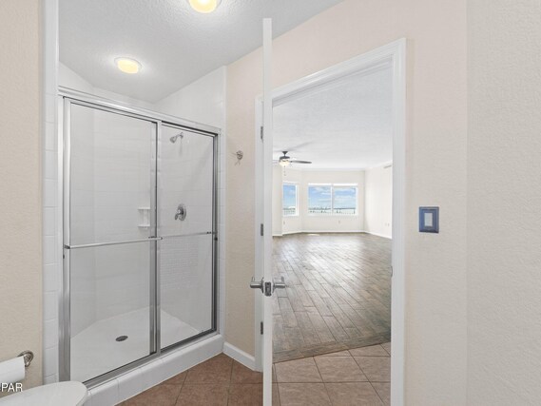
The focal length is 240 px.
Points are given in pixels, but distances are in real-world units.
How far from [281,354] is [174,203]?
1657 millimetres

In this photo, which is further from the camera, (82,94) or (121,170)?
(121,170)

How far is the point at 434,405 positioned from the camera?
1.13 m

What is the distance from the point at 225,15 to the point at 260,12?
0.24 metres

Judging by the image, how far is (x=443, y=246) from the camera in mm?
1117

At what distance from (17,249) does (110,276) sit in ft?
4.84

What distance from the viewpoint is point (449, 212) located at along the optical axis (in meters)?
1.11

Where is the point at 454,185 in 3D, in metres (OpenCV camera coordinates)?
(0.79, -0.07, 1.09)

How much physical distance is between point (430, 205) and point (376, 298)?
8.61 feet

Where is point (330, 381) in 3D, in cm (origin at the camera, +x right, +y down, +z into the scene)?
(44, 134, 185)

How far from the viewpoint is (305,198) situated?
33.6ft

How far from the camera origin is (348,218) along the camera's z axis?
34.7 feet

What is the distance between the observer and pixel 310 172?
10.3 m

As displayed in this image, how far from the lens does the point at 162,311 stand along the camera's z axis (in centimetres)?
208

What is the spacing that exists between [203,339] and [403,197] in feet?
6.33

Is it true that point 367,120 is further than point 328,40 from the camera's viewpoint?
Yes

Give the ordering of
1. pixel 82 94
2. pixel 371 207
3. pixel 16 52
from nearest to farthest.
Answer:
1. pixel 16 52
2. pixel 82 94
3. pixel 371 207

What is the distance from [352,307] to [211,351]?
181 centimetres

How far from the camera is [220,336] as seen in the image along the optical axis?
2.16 m

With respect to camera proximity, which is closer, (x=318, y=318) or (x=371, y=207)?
(x=318, y=318)

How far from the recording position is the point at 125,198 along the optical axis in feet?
7.25

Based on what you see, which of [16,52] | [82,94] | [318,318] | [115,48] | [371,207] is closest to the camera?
[16,52]

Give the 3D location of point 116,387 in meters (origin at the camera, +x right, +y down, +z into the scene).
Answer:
(-1.00, 1.20, 1.53)
